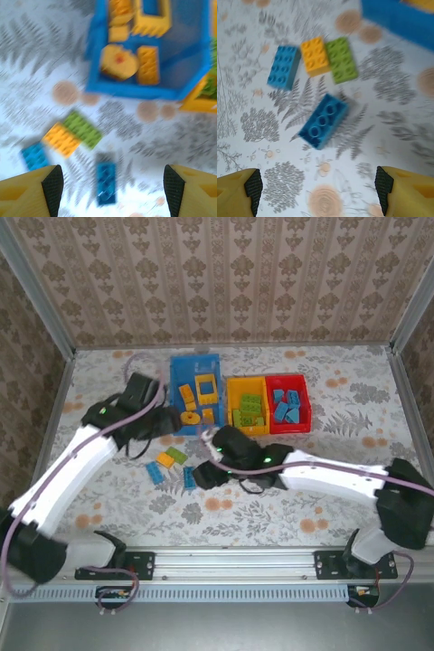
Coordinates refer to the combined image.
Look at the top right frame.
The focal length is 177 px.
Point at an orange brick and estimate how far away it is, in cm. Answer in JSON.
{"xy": [315, 55], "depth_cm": 24.1}
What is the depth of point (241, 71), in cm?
29.9
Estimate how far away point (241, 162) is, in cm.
25.4
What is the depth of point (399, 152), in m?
0.198
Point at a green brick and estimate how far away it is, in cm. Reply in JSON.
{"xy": [341, 59], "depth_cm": 23.8}
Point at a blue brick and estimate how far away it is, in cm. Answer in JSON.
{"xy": [323, 120], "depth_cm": 21.4}
